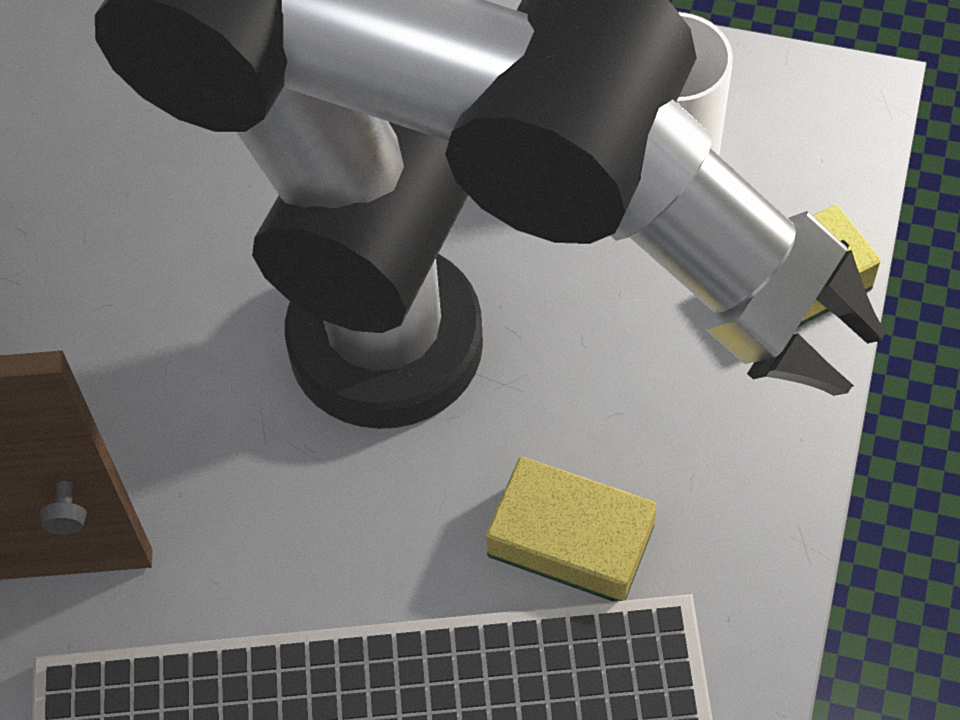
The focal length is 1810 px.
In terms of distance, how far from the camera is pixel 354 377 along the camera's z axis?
49.49 inches

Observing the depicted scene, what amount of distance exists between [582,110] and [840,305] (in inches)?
8.62

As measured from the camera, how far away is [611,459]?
1.258 meters

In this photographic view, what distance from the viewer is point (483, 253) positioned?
134.7cm

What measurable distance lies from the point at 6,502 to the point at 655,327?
47.4 cm

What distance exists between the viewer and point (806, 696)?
1.169m

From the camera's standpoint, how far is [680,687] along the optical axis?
1160mm

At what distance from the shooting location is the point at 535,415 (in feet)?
4.191

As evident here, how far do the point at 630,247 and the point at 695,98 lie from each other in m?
0.131

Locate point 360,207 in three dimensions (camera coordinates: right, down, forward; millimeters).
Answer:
(-73, -93, 1102)

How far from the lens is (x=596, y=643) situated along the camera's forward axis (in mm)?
1173

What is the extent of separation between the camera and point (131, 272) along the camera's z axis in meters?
1.348

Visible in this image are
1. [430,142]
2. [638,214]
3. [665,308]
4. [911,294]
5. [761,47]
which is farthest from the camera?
[911,294]

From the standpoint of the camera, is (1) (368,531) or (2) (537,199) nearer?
(2) (537,199)

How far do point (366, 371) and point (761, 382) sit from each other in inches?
11.03

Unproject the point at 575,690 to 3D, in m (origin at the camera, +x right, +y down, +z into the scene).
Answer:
(0.061, 0.212, 1.161)

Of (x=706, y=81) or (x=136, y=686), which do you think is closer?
(x=136, y=686)
